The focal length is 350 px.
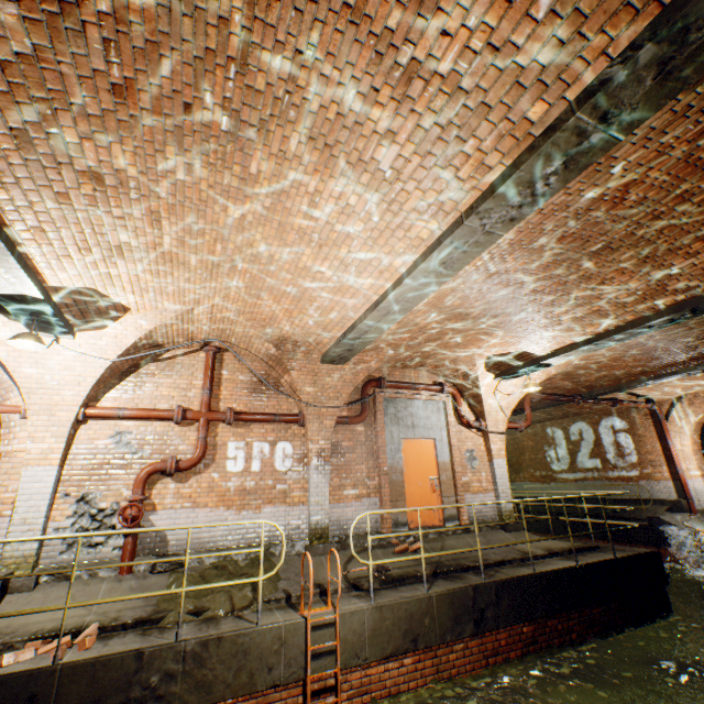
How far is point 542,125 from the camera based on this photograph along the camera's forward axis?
9.43ft

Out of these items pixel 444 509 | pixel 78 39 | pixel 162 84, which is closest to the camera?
pixel 78 39

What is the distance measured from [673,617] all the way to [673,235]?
8.18 m

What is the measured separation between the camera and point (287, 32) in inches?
97.9

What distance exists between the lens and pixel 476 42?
8.09 feet

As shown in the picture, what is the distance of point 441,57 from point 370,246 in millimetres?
2104

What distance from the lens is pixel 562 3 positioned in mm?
2225

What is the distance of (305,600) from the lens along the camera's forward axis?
19.0 ft

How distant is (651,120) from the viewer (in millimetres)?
2928

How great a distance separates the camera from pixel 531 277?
5.68 metres

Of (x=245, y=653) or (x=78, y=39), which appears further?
(x=245, y=653)

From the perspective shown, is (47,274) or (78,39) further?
(47,274)

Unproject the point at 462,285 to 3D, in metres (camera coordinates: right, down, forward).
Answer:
(1.72, -1.03, 5.47)

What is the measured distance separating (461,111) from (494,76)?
0.32 meters

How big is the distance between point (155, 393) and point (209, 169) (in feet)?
17.4

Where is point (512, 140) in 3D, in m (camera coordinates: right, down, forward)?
(1.37, -1.81, 3.01)

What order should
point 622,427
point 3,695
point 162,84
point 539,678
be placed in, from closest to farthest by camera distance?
1. point 162,84
2. point 3,695
3. point 539,678
4. point 622,427

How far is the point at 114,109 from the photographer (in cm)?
286

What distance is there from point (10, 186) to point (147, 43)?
2022mm

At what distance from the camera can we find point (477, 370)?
9344 mm

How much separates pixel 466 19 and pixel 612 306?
582 cm

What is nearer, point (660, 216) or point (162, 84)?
point (162, 84)

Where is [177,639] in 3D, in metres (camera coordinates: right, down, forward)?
(-2.20, 3.63, 4.44)
